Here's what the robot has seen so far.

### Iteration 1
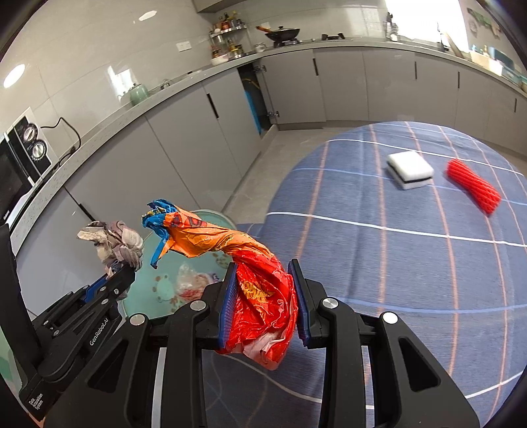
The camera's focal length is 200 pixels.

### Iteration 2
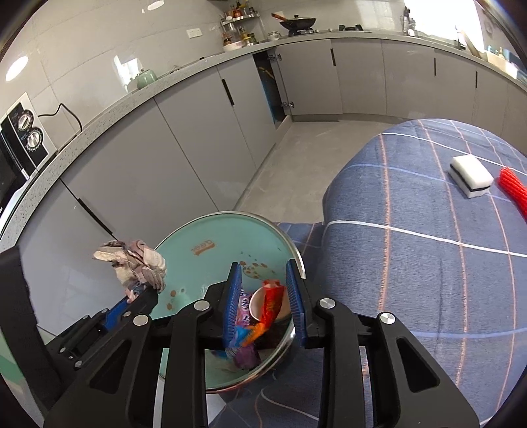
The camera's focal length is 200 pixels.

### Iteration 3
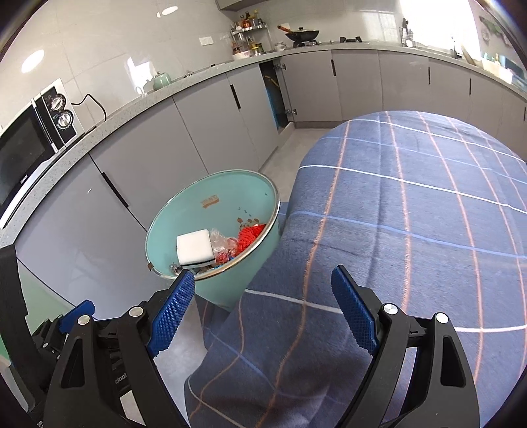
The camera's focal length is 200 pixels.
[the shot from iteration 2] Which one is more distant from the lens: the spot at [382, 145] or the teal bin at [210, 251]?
The teal bin at [210, 251].
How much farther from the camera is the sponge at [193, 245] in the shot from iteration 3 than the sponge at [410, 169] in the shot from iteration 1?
0.096 metres.
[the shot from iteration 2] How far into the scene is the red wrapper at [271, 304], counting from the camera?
0.262 metres.
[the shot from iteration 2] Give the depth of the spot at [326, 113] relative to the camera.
1.505 metres.
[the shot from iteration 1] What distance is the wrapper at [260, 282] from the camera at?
0.105 metres.
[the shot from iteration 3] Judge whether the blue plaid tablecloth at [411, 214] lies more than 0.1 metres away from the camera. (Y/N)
Y.
